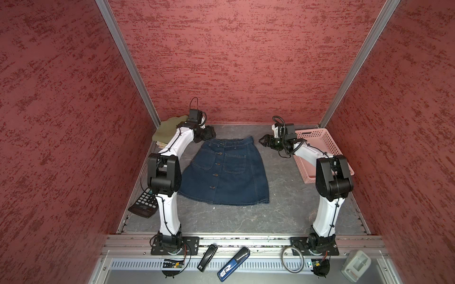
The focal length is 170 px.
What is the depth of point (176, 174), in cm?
54.0
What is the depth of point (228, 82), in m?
1.01
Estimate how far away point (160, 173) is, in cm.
55.9
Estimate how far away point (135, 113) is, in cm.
98.9
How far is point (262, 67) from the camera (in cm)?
93.5
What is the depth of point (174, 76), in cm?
98.7
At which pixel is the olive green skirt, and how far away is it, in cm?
(166, 129), 115.1 cm
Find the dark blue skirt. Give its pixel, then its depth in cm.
(229, 171), 98.6 cm
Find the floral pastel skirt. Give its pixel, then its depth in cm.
(158, 143), 109.4 cm
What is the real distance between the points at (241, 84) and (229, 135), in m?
0.35
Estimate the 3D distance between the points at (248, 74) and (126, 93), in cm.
66.9
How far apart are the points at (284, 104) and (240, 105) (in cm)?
29.3
